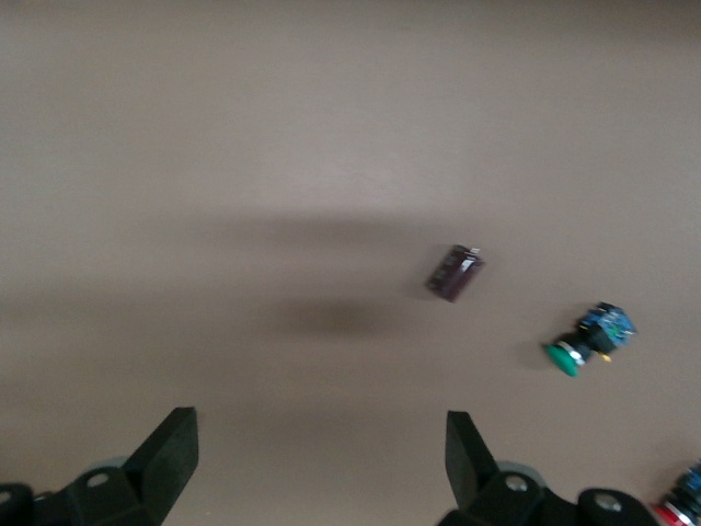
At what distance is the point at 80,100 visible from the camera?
402mm

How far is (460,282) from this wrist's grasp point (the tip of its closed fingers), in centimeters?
27.3

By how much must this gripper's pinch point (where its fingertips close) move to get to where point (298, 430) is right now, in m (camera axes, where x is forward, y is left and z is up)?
(0.292, 0.048, -0.119)

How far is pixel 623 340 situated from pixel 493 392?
0.451ft

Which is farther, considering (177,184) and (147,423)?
(147,423)

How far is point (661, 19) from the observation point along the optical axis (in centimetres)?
39.1

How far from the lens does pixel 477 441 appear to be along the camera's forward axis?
0.125 meters

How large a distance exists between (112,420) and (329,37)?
453 millimetres

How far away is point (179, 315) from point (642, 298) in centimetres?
47.8

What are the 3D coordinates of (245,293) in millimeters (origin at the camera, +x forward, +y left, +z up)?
(432, 109, -29)

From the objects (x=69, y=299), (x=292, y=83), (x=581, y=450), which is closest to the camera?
(x=292, y=83)

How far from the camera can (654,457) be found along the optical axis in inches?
18.22

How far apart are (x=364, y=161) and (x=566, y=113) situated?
200 millimetres

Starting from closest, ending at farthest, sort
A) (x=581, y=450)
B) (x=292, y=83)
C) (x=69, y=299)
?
(x=292, y=83) → (x=69, y=299) → (x=581, y=450)

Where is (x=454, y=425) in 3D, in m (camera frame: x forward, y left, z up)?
(0.135, -0.032, -0.051)

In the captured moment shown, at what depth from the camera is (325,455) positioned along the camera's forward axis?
0.461 meters

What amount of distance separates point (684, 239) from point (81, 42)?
61.7cm

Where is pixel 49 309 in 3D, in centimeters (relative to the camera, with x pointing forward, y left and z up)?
(43.5, 31.5, -4.7)

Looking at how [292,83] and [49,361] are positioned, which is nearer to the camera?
[292,83]

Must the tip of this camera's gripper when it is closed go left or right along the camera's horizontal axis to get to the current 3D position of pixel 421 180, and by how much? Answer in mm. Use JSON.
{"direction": "right", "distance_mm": 77}

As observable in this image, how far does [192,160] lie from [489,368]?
368 millimetres

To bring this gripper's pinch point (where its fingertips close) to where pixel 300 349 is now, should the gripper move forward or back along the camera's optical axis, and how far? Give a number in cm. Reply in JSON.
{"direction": "forward", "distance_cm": 27.8}

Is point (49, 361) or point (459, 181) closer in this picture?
point (459, 181)

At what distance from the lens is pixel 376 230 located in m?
0.421

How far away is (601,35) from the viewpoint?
393mm

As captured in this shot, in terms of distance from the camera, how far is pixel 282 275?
0.429 meters

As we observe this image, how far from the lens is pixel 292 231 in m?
0.422
